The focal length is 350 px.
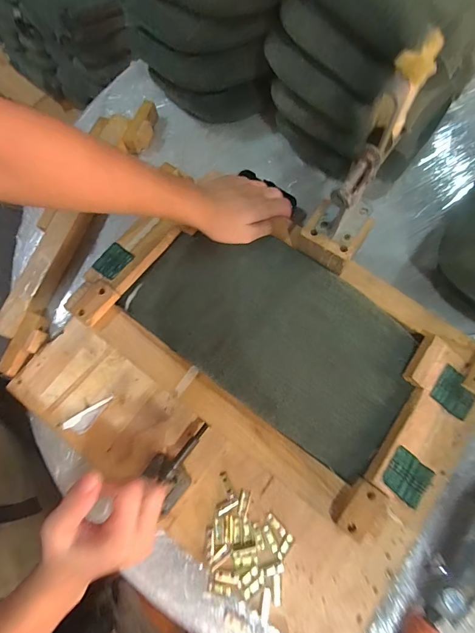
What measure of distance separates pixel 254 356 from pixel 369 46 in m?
0.368

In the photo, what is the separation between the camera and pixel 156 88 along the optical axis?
629mm

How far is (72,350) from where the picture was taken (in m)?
0.506

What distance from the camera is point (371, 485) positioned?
0.392 metres

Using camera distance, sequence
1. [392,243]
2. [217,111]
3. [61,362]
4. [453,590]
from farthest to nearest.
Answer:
[217,111], [392,243], [61,362], [453,590]

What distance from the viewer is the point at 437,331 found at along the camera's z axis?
45.3 cm

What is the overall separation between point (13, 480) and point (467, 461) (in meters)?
0.635

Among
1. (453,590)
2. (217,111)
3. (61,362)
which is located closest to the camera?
(453,590)

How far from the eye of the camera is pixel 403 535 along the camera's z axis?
1.400ft

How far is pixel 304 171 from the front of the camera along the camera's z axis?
1.973 ft

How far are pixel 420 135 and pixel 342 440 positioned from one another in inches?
17.86

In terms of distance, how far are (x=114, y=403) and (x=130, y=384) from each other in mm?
32

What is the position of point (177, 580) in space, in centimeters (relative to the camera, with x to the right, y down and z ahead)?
(-7.4, 32.7, 43.5)

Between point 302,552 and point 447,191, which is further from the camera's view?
point 447,191

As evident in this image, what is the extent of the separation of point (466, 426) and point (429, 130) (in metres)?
0.435

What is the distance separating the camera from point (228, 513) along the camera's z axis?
0.439 meters

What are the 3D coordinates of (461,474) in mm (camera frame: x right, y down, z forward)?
(294, 206, 460)

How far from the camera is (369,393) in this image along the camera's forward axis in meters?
0.421

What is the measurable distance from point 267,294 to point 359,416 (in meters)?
0.186

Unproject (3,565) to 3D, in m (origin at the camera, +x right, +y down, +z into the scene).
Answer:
(-0.311, 0.331, 0.469)

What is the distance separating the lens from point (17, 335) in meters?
0.500

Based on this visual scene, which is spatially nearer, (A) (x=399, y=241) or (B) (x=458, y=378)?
(B) (x=458, y=378)

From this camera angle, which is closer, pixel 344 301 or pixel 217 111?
pixel 344 301
